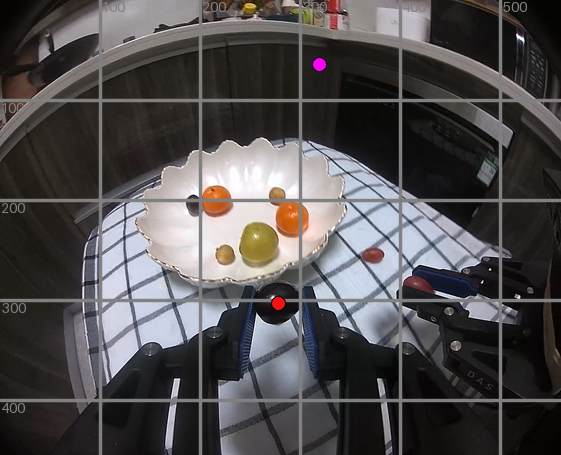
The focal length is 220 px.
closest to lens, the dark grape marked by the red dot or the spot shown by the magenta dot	the dark grape marked by the red dot
